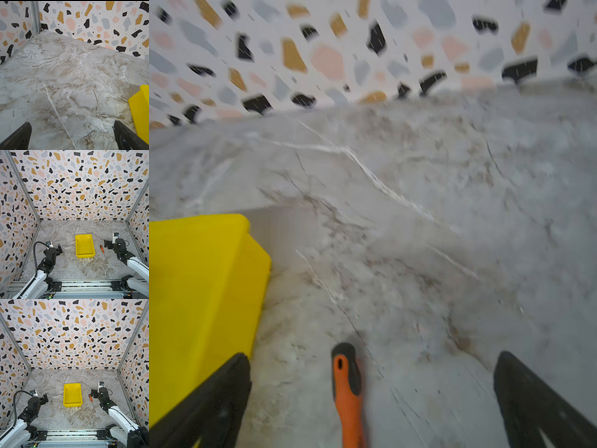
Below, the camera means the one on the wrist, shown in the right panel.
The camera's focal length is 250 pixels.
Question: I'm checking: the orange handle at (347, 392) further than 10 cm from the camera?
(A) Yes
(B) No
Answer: A

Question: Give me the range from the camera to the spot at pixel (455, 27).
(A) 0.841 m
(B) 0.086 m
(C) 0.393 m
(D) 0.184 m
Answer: C

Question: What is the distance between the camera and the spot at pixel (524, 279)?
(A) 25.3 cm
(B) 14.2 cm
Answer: A

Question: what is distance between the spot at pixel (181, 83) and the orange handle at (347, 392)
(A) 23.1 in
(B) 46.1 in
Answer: A

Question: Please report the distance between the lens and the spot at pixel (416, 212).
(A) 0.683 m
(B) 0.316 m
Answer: B

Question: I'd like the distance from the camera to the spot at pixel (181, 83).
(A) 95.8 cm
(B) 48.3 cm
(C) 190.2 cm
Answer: B

